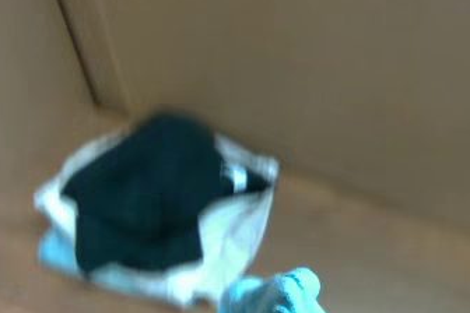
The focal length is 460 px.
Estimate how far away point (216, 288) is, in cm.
62.3
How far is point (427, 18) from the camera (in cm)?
50.1
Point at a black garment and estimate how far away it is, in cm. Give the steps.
Pixel: (146, 187)
Edges: (77, 216), (222, 174)
Size in pixels = √((222 − 77)² + (216 − 174)²) = 151 px
True size ≈ 18.8 cm
Distance = focal length × true size / size in pixels = 460 × 18.8 / 151 = 57.3 cm
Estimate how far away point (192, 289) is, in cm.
59.0
